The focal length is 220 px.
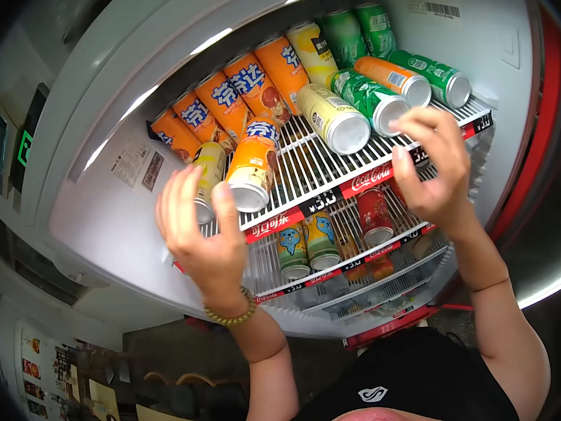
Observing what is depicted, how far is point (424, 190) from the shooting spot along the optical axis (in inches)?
6.94

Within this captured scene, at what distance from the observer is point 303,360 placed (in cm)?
145.3

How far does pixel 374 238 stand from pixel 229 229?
10.88 inches

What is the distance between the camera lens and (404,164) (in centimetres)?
17.5

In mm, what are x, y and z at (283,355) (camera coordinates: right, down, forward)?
(5, 262, 327)

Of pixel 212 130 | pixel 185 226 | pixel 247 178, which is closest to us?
pixel 185 226

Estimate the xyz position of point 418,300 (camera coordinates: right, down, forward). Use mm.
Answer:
(770, 508, 956)

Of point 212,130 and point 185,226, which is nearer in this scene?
point 185,226

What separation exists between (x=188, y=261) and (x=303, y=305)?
0.471 meters

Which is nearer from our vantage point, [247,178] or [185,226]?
[185,226]

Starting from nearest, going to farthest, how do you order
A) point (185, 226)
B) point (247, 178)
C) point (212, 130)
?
1. point (185, 226)
2. point (247, 178)
3. point (212, 130)

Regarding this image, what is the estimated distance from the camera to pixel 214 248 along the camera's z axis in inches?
7.82

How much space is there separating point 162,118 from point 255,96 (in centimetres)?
16.9

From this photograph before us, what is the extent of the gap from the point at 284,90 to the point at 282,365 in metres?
0.462

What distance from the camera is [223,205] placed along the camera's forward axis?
19.7 centimetres

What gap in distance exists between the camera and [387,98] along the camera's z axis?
19.0 centimetres

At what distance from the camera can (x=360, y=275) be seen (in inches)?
22.75

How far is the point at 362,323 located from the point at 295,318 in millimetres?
697

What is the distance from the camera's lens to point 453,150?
0.141 meters

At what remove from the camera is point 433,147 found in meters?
0.148

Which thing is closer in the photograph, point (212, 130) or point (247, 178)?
point (247, 178)

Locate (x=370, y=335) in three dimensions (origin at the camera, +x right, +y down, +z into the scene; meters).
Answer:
(0.495, 0.693, 0.981)

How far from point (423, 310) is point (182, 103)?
139.2 cm
